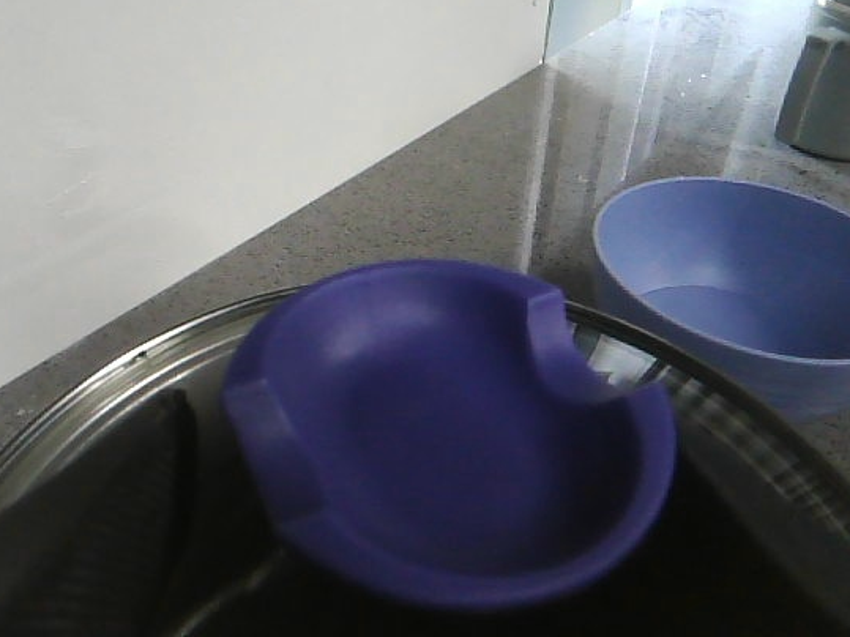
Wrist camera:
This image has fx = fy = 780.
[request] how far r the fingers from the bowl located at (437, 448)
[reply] 1.0cm.
